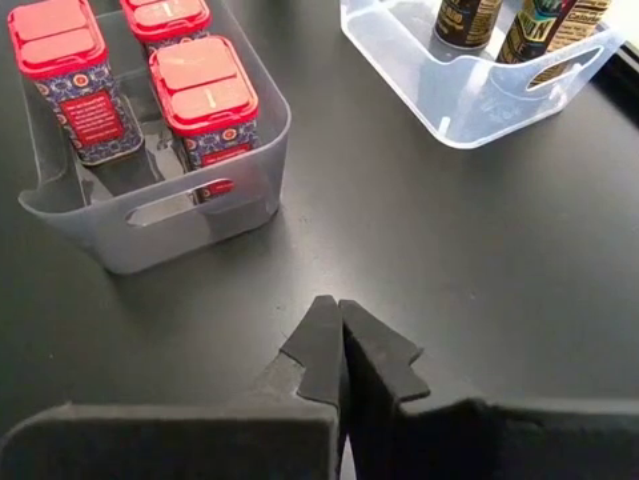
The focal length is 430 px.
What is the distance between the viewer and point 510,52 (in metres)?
0.342

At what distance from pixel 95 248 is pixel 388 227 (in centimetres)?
18.4

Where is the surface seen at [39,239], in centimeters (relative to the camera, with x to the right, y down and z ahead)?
(-19.1, -0.1, 28.3)

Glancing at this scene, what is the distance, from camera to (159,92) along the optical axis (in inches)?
9.25

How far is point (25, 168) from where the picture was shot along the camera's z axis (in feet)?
1.024

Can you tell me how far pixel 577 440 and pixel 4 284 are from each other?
320 millimetres

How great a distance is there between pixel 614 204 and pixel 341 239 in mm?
198

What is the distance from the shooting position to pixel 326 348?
7.7 centimetres

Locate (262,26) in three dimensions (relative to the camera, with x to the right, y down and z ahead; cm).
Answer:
(-5.4, -20.2, 40.7)

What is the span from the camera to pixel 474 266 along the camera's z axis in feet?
0.945

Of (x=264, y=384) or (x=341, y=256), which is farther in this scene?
(x=341, y=256)

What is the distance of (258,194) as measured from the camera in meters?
0.258

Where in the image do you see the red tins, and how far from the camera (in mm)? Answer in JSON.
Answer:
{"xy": [199, 90], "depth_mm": 230}

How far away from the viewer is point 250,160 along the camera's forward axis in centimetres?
22.0

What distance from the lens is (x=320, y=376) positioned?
0.067 meters

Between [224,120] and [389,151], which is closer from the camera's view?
[224,120]

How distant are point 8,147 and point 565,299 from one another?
413 mm

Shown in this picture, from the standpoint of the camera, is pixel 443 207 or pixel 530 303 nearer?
pixel 530 303
